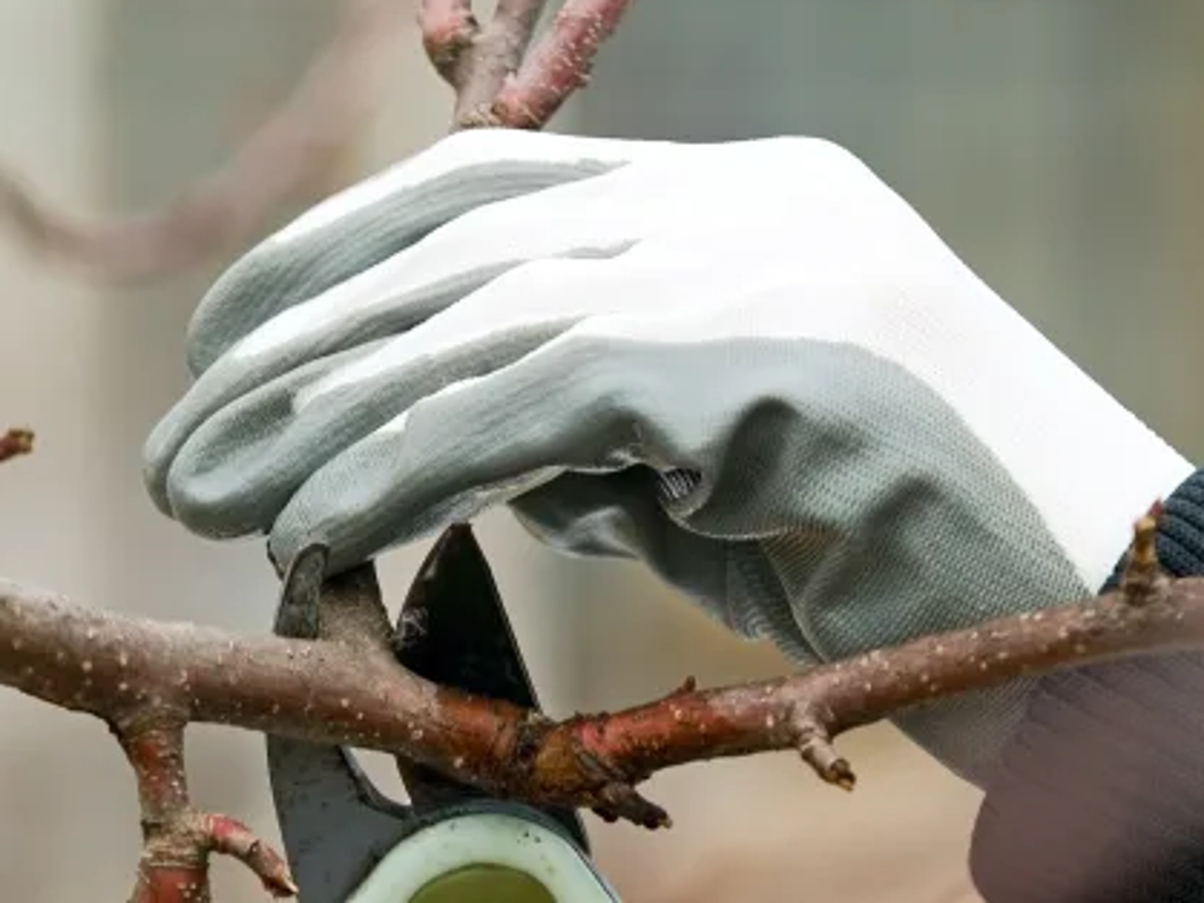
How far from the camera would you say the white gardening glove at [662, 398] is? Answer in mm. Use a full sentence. In this image, the depth of the white gardening glove at [662, 398] is roughly 564 mm.
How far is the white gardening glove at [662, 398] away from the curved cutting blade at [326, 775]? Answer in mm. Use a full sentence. A straight line from the white gardening glove at [662, 398] to the curved cutting blade at [326, 775] would be 91 mm long.
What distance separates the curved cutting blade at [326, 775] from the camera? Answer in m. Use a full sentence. The camera sees the curved cutting blade at [326, 775] at a depth of 0.593 m.
